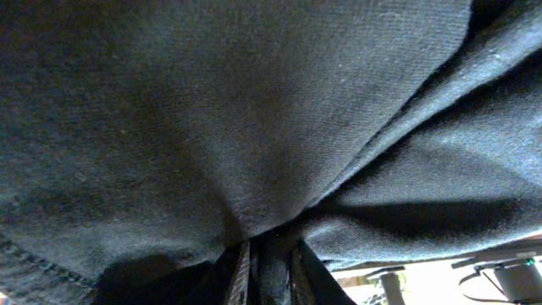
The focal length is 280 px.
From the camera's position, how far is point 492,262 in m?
0.472
